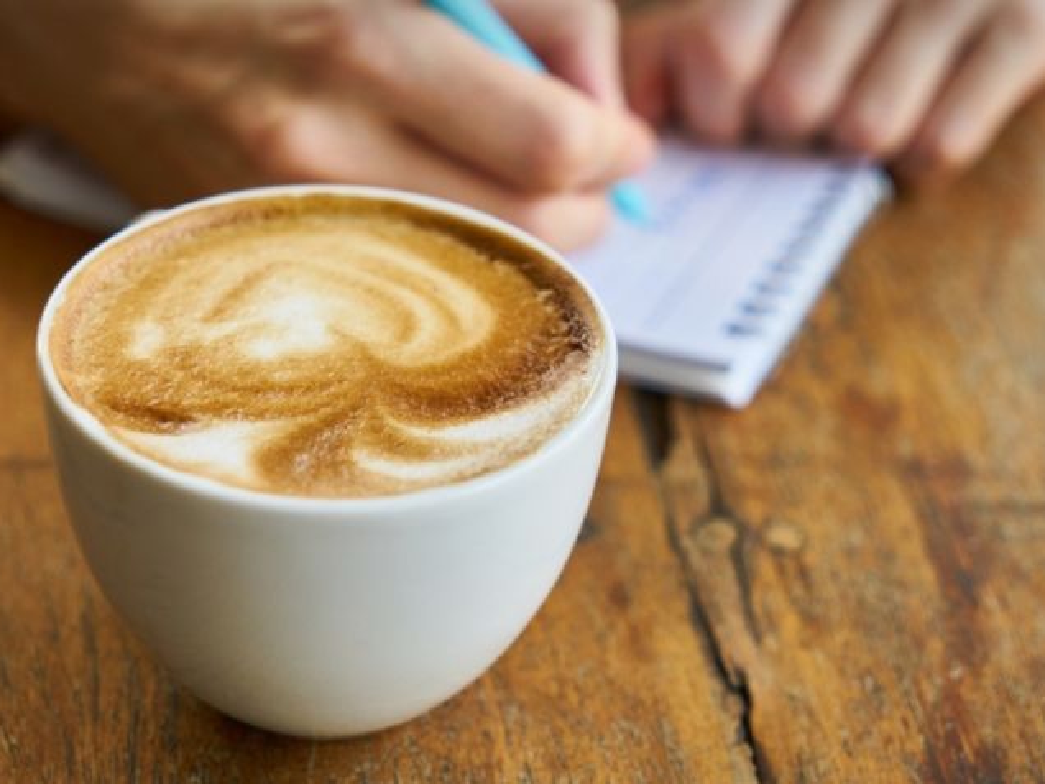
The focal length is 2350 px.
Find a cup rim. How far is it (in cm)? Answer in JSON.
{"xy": [296, 500], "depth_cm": 37.6}
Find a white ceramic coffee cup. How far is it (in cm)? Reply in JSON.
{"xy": [324, 561], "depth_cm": 38.2}
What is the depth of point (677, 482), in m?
0.52
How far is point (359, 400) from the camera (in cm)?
40.5
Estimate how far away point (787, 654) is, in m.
0.47
